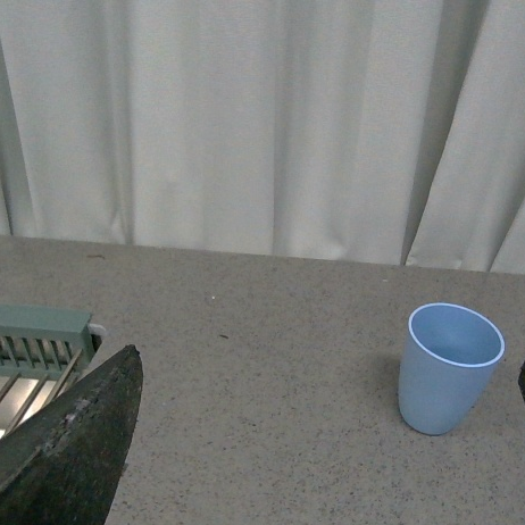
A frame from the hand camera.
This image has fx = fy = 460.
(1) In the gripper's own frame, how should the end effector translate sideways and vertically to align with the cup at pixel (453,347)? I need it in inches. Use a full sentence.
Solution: The sideways and vertical offset from the gripper's axis to the cup at pixel (453,347) is 5.9 inches right and 7.8 inches down.
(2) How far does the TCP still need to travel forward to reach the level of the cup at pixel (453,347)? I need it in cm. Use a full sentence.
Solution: The axial distance from the jaws to the cup at pixel (453,347) is 26.0 centimeters.
